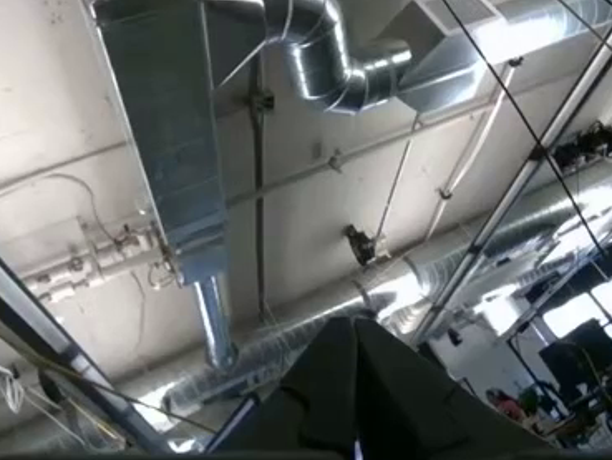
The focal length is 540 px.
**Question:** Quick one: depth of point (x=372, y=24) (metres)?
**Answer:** About 2.53 m.

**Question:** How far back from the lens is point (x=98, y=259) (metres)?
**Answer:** Looks like 2.89 m.

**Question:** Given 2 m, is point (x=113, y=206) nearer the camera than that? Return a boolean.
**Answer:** false

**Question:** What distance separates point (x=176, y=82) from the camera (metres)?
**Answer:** I'd say 1.81 m.

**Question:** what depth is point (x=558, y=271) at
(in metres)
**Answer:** Depth: 5.74 m.

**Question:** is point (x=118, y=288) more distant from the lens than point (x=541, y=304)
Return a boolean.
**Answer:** false

